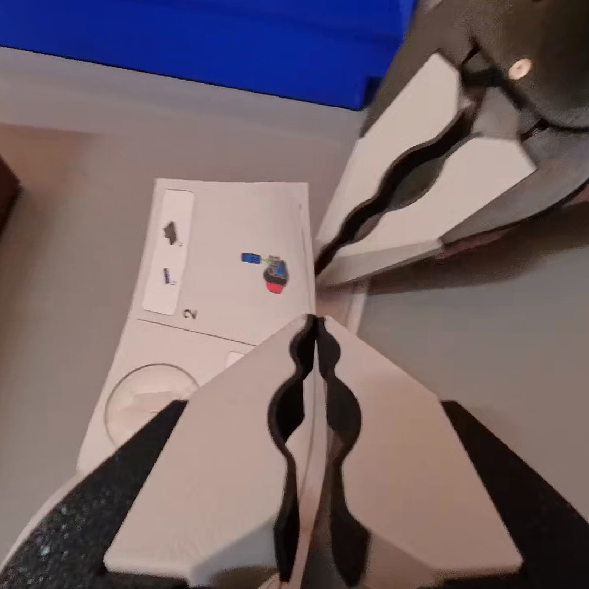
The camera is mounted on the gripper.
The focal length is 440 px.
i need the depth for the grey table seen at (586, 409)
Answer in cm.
I'd say 19.2 cm.
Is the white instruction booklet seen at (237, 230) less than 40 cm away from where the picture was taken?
Yes
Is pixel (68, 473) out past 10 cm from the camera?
Yes
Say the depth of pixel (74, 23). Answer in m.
Estimated at 0.298 m.
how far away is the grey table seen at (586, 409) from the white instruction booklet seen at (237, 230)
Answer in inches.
~7.8 in
